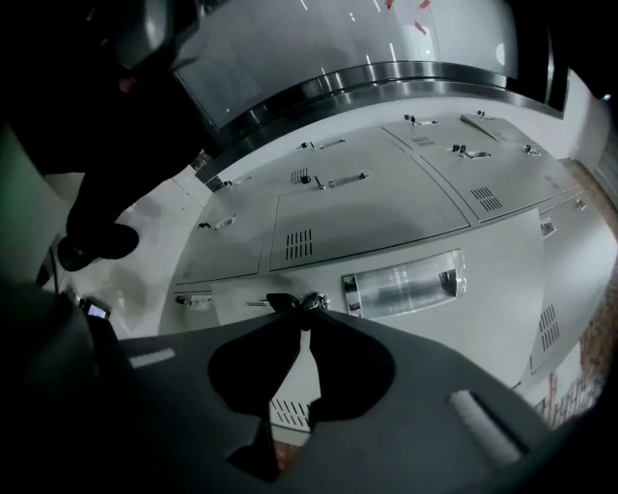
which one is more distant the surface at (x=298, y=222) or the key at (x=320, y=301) The surface at (x=298, y=222).
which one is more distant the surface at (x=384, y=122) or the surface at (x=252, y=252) The surface at (x=384, y=122).
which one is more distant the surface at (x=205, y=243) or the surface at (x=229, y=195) The surface at (x=229, y=195).
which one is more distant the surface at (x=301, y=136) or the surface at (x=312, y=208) The surface at (x=301, y=136).
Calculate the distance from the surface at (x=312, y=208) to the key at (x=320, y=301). 270 mm.
